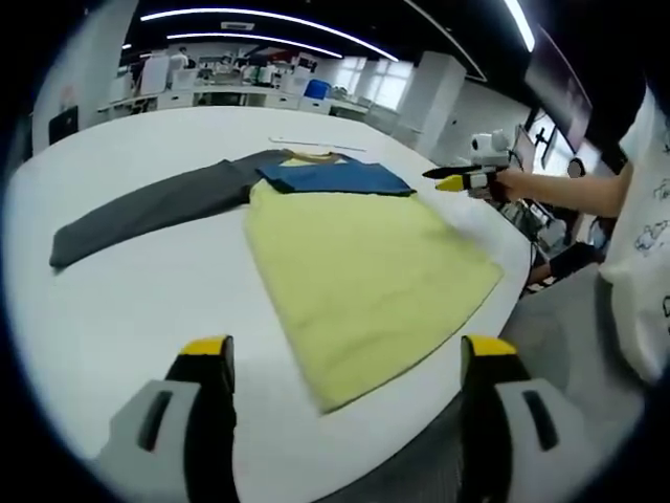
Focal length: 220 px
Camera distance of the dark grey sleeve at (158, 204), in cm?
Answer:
It's roughly 20.3 cm from the lens.
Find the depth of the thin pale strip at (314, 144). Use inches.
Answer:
21.6 in.
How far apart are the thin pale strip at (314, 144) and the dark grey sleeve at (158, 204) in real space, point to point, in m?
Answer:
Best guess: 0.438 m.
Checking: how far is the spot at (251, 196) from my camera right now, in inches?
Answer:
10.5 in.
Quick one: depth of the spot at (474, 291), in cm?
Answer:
I'd say 27.0 cm.
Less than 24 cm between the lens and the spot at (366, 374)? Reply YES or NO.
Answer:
YES
